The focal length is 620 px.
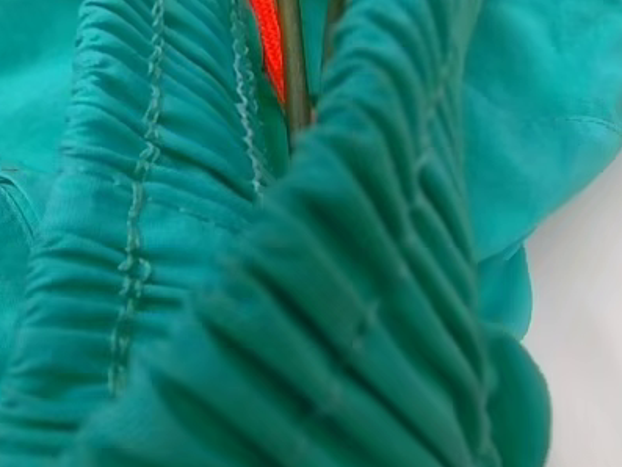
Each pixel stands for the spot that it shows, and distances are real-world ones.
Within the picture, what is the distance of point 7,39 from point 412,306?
0.097m

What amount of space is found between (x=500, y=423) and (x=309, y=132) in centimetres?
4.0

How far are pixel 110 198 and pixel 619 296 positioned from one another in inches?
5.92

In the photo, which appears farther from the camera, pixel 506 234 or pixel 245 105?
pixel 506 234

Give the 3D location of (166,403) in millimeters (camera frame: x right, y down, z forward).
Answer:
(-14, 16, 58)

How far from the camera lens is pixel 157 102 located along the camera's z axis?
78mm

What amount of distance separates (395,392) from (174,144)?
0.040 m

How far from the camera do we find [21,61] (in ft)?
0.377

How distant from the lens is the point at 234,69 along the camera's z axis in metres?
0.088

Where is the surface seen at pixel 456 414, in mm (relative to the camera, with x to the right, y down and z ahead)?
(15, 19, 68)

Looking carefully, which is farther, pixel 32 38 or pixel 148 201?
pixel 32 38

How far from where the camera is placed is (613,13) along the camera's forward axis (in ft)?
0.475

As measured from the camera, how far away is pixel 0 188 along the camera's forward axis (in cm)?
9.6

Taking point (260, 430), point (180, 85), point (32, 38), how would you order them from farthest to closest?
point (32, 38) > point (180, 85) > point (260, 430)

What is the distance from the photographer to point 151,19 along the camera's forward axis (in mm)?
82

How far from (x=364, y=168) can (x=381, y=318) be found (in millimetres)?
15

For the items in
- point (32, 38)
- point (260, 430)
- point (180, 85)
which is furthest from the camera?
point (32, 38)

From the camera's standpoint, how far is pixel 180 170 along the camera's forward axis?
0.252 feet

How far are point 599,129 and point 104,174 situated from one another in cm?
10.8

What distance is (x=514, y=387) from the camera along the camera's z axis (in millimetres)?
74

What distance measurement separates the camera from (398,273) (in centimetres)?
6.5

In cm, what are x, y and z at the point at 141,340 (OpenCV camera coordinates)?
(-2.0, 1.3, 7.2)

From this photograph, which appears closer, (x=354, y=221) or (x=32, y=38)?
(x=354, y=221)
